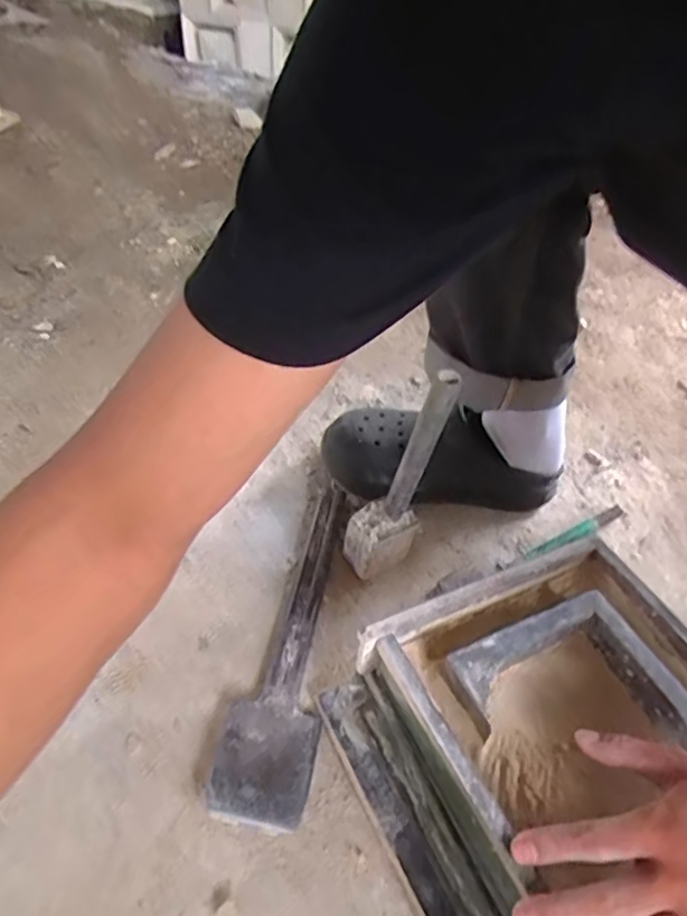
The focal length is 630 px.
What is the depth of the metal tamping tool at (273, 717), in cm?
58.2
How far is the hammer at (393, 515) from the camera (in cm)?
56.2
